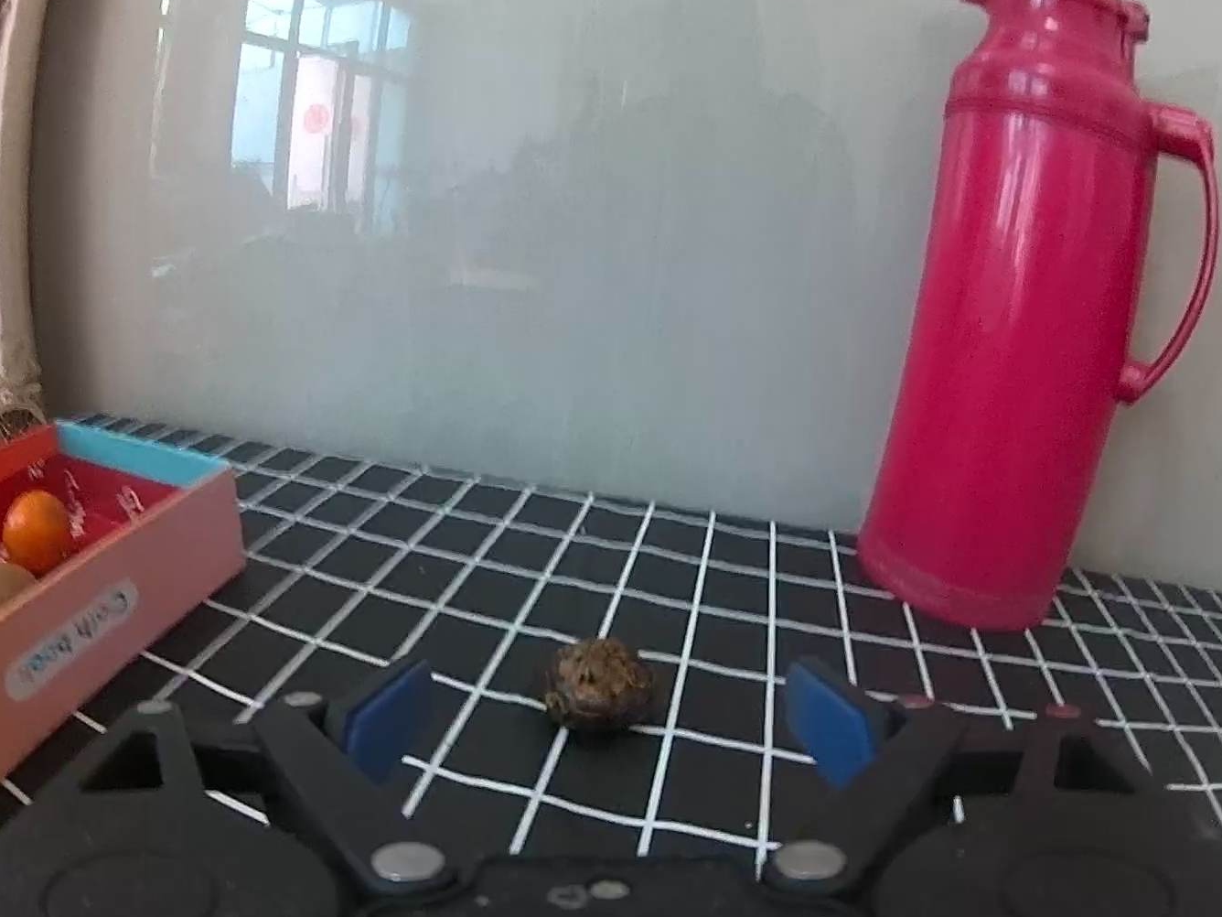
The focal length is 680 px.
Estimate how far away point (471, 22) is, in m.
0.38
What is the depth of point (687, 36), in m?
0.36
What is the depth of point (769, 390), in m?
0.44
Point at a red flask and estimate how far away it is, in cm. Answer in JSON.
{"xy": [1016, 376], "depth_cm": 30.3}
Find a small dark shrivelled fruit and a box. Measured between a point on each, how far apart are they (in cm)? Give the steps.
Small dark shrivelled fruit: pixel (599, 685), depth ≈ 24.9 cm
Box: pixel (112, 595), depth ≈ 22.4 cm
Difference across the image ≈ 20.4 cm
Depth difference = 24.9 - 22.4 = 2.5 cm
Straight-line distance = sqrt(difference across the image^2 + depth difference^2) = sqrt(20.4^2 + 2.5^2) = 20.6 cm
